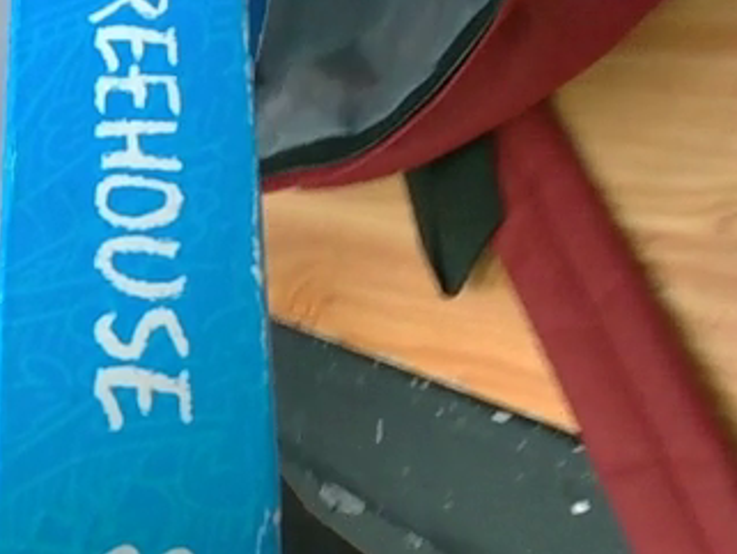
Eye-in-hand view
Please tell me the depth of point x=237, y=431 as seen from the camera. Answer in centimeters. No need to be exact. 7 centimeters
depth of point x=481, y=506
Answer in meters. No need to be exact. 0.38 meters
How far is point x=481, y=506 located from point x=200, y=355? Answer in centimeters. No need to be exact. 32 centimeters
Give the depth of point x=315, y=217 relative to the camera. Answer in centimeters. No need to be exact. 47 centimeters
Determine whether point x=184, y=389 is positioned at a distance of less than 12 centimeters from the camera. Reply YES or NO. YES
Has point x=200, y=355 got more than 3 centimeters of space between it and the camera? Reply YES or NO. YES
